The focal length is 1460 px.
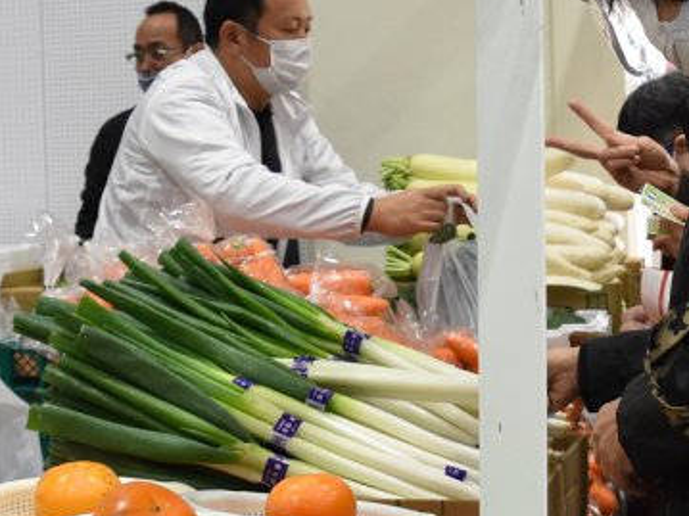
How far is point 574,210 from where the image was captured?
4266mm

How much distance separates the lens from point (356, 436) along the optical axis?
2200 mm

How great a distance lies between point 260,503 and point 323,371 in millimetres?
415

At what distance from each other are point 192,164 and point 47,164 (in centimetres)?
292

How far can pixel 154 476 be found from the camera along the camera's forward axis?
2.16 metres

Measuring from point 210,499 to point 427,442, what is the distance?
413 millimetres

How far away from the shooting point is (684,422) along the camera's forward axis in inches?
71.7

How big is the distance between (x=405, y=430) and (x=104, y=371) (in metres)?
0.48

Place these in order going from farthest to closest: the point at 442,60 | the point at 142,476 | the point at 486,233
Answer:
the point at 442,60
the point at 142,476
the point at 486,233

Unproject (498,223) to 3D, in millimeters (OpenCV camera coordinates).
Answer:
(112, -25, 1077)

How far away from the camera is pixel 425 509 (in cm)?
208

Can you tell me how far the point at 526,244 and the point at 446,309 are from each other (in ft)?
7.81

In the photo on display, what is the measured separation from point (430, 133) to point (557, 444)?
12.4ft

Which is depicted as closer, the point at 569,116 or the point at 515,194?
the point at 515,194

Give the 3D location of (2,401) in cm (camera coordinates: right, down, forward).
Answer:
(-97, 41, 409)

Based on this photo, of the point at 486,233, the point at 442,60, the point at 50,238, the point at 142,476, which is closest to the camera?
the point at 486,233

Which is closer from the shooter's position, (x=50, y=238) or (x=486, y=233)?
(x=486, y=233)

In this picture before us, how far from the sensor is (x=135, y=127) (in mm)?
4361

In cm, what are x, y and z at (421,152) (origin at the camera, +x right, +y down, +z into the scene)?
(32, -43, 605)

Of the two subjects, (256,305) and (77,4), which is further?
(77,4)

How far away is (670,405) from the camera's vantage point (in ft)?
5.99

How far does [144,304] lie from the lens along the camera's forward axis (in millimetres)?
2328

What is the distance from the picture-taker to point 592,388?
7.26ft
